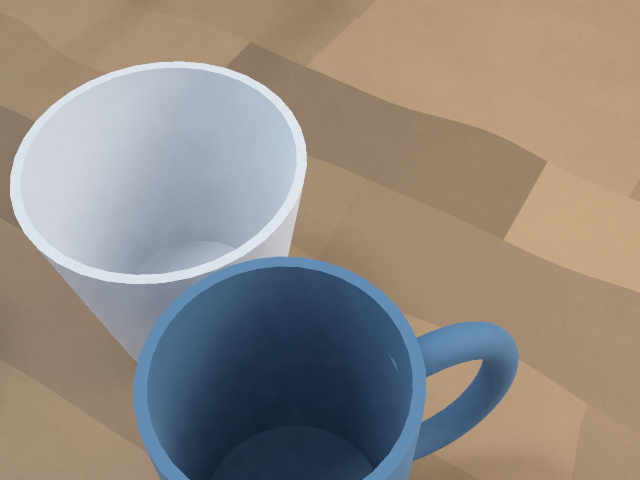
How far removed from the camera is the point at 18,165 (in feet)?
0.795

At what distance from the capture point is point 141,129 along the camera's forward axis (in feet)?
0.923

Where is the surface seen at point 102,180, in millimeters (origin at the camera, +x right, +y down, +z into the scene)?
(-76, -21, 283)

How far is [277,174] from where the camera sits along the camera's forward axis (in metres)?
0.271

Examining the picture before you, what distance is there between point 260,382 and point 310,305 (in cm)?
4.6

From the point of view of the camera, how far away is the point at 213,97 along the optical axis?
27.3 cm

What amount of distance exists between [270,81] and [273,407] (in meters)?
0.176

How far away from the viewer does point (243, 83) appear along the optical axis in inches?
10.36

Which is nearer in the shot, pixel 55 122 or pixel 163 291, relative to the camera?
pixel 163 291

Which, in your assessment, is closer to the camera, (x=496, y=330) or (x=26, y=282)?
(x=496, y=330)

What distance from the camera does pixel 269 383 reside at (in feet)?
0.816

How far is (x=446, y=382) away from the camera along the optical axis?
290mm

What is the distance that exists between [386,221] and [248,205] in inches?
2.51

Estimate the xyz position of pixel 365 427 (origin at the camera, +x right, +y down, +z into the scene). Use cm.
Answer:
(1.4, 5.8, 25.2)

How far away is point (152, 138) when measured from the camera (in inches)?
11.23

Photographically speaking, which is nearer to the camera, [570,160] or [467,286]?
[467,286]

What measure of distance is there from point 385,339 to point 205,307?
0.045m
